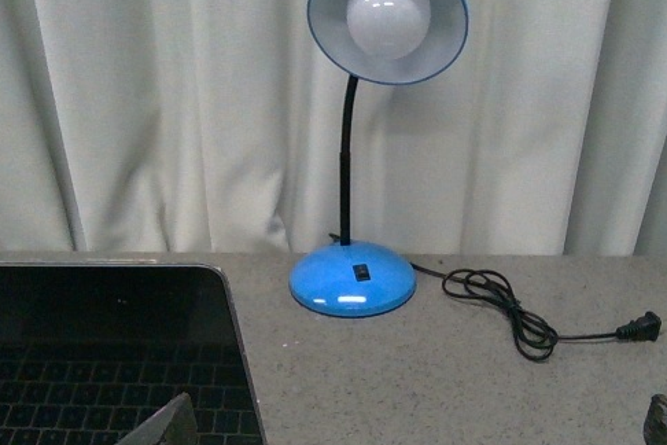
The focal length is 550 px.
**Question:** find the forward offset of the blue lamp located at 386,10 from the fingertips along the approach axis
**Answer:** That'd be 33.7 centimetres.

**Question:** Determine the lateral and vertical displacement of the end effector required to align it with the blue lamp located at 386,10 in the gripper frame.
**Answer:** Go 0.6 centimetres to the right and 4.7 centimetres up.

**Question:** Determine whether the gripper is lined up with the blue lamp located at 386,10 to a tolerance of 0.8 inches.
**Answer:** No

